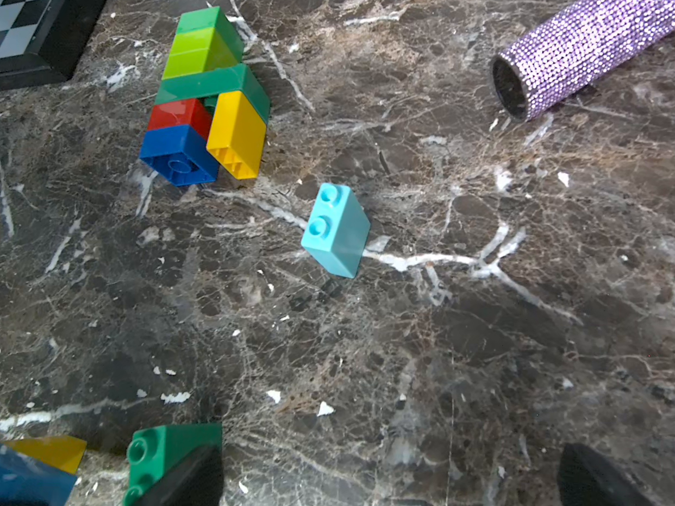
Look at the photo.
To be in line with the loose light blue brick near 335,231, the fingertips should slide 2.4cm to the left.
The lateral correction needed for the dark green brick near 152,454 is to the left.
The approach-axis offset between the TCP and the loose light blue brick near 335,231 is 9.1cm.
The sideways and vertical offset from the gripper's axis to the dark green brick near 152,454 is 9.5cm to the left and 4.7cm down.
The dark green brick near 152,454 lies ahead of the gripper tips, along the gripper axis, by 3.5cm.
